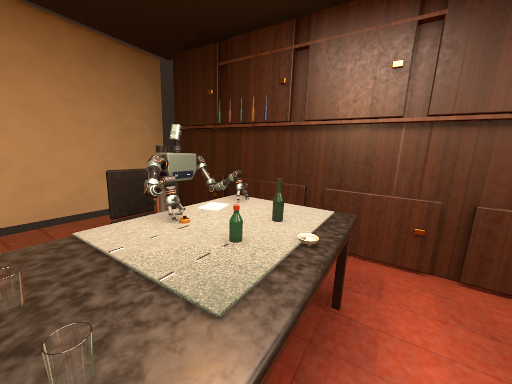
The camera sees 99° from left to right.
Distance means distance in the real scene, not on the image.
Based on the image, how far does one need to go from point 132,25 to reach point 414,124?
4.24 m

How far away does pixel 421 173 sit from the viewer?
2346 mm

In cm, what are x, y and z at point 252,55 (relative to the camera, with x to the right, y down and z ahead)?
(-5.0, -195.4, 311.6)

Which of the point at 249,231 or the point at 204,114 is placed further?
the point at 204,114

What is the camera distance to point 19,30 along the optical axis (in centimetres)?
318.3

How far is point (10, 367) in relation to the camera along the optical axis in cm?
45.8

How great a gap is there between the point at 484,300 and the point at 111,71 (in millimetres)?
6370

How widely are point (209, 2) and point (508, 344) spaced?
14.620ft

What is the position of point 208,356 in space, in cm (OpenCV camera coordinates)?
(-10.9, 37.7, 49.9)

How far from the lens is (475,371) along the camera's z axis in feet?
4.42

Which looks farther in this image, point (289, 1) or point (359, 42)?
point (289, 1)

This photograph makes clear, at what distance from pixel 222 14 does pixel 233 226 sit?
10.944ft

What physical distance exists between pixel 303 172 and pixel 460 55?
6.166 feet

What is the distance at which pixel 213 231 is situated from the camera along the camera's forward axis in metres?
1.21

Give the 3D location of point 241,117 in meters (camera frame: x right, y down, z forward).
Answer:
(-0.222, -1.142, 3.336)

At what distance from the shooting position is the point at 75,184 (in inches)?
156.96

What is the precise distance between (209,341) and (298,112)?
292.0 centimetres

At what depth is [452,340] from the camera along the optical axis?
5.150ft

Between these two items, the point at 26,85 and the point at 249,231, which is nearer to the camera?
the point at 249,231

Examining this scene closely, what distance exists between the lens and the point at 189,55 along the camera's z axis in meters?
3.75

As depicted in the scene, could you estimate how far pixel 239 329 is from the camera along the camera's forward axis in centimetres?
57.8

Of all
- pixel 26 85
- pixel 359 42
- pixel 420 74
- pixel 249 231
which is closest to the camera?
pixel 249 231

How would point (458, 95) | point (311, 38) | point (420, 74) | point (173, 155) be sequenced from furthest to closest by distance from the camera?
point (311, 38), point (420, 74), point (458, 95), point (173, 155)
